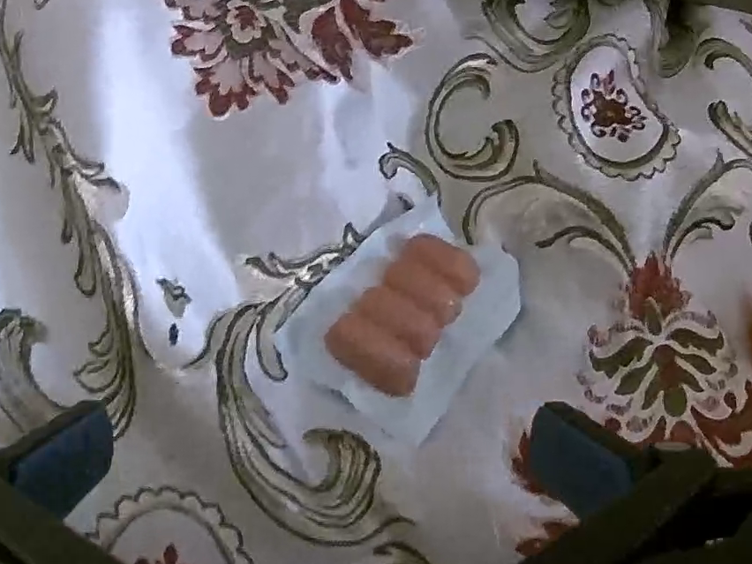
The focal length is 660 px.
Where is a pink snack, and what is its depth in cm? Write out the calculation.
Position in the image: (383, 307)
Opposite edges: (364, 293), (436, 342)
Apparent span = √((436 - 364)² + (342 - 293)²) = 87 px
Real span ≈ 3.2 cm
Distance = focal length × real span / apparent span = 660 × 3.2 / 87 = 24.3 cm
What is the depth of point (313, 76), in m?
0.268
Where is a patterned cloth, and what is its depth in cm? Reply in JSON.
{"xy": [63, 68], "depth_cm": 22.1}
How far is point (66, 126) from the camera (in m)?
0.215
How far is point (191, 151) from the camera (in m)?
0.238
